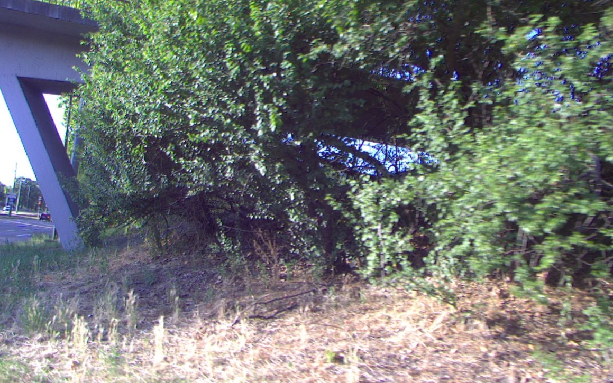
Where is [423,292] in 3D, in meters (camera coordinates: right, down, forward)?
(1.04, 0.87, 4.65)

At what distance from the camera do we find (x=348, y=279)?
6555mm

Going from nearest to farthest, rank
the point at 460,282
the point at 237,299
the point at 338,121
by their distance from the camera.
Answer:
the point at 338,121
the point at 460,282
the point at 237,299

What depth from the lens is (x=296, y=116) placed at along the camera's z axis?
5.27 metres

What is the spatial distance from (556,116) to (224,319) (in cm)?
382

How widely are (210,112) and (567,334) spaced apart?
4.10 meters

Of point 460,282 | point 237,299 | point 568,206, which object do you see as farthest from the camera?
point 237,299

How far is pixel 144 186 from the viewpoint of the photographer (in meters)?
7.80

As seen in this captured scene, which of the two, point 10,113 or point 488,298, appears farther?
point 10,113

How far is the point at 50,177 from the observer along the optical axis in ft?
40.7

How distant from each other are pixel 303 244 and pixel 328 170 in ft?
3.30

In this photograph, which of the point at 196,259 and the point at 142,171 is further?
the point at 196,259

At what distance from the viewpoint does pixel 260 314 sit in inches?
220

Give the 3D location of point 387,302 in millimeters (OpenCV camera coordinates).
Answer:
(885, 1183, 5697)

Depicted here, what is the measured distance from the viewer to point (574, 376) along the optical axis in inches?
159

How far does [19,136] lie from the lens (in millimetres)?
12444

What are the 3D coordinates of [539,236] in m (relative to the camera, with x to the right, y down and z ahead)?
(1.30, 0.25, 3.00)

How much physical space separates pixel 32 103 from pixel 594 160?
13088 millimetres

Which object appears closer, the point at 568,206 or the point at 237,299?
the point at 568,206

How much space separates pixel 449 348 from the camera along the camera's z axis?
4634 millimetres

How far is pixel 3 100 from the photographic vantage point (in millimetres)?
12494

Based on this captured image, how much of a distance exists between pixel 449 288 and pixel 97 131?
18.6 ft

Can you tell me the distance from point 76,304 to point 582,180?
5471mm
